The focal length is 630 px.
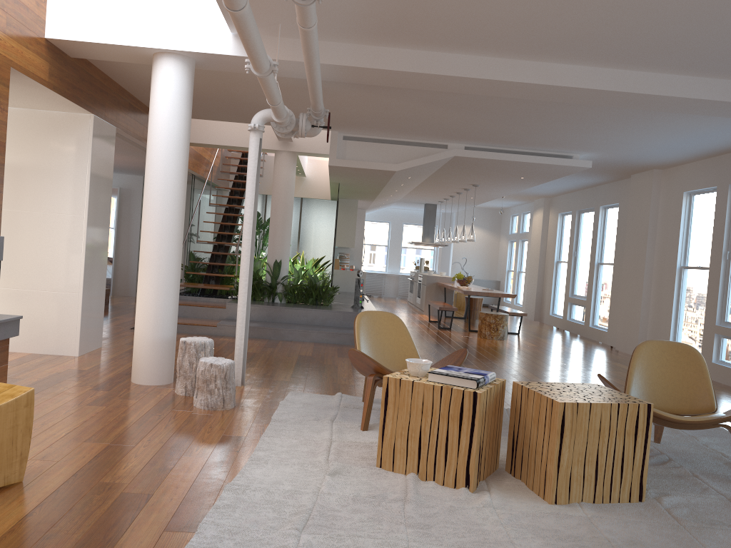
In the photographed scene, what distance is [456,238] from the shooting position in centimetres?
1244

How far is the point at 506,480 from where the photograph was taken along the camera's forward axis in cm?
342

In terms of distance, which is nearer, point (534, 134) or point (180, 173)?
point (180, 173)

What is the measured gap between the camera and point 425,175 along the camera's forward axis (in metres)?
9.94

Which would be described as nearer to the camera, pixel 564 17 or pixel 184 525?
pixel 184 525

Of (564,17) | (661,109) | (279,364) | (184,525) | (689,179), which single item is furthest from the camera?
(689,179)

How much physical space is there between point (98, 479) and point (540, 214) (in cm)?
1228

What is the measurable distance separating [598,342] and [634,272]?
1.73 meters

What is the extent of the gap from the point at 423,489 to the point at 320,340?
4.93 meters

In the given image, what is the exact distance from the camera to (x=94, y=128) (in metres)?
5.93

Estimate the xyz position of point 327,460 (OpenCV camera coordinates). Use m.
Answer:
(-0.21, 1.03, 3.50)

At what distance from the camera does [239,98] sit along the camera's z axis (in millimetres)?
6692

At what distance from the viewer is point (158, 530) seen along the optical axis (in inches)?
100

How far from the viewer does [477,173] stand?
31.6 ft

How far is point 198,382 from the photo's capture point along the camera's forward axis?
448 centimetres

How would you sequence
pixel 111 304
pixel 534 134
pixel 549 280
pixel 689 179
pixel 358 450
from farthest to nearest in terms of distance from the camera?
pixel 549 280
pixel 111 304
pixel 689 179
pixel 534 134
pixel 358 450

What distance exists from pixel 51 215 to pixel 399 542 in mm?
4828

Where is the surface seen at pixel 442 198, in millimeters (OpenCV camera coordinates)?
(1685, -1654, 13776)

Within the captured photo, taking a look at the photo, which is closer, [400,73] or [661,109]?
[400,73]

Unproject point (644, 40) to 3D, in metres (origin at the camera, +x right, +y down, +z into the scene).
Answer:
(1.93, -1.62, 4.38)

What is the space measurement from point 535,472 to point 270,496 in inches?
53.9

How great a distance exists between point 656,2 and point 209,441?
3.71 metres

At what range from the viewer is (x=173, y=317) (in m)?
5.11
